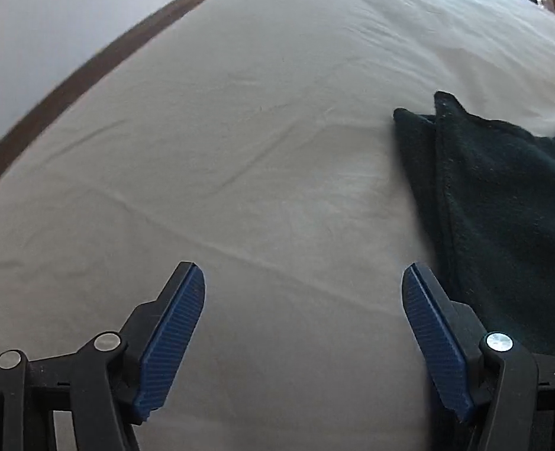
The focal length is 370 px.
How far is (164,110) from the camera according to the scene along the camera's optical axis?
224 millimetres

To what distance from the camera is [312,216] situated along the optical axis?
196 mm

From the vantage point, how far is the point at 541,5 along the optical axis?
1.487m

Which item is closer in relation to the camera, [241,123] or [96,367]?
[96,367]

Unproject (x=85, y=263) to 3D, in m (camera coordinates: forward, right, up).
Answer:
(0.158, -0.092, -0.021)

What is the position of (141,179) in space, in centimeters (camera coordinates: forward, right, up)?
(19.0, -7.5, 2.3)

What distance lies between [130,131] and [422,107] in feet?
0.749

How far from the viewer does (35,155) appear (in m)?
0.185

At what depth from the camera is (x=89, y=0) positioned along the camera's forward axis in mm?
990

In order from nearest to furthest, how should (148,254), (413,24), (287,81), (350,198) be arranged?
1. (148,254)
2. (350,198)
3. (287,81)
4. (413,24)

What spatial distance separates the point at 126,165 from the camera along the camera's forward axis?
0.634 feet

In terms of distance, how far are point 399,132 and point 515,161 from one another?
9.1 centimetres

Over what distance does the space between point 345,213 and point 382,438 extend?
0.120m

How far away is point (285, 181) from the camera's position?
0.208m

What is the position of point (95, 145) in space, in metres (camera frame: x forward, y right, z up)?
(0.197, -0.110, 0.044)

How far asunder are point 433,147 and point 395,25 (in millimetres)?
253

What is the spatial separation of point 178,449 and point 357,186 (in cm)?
17.1

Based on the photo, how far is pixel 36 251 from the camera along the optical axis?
6.11 inches

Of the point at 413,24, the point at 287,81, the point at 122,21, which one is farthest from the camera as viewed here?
the point at 122,21

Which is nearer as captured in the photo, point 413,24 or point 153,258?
point 153,258

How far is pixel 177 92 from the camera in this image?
236 mm

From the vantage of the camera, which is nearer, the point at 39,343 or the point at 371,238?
the point at 39,343

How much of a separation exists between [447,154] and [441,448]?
0.180 metres
